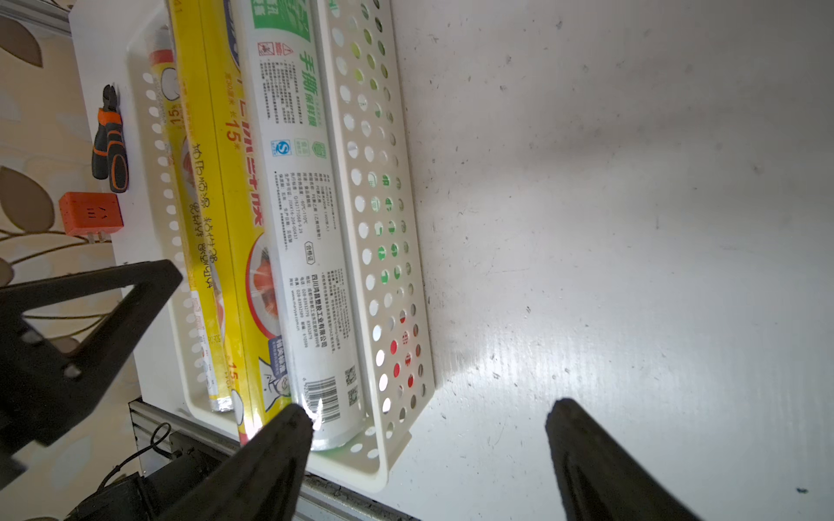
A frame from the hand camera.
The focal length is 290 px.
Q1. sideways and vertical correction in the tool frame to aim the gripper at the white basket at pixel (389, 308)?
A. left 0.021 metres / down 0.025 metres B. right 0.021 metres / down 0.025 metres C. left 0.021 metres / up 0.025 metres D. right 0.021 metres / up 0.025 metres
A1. A

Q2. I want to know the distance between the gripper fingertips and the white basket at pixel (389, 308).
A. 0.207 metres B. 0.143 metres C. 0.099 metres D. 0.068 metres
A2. C

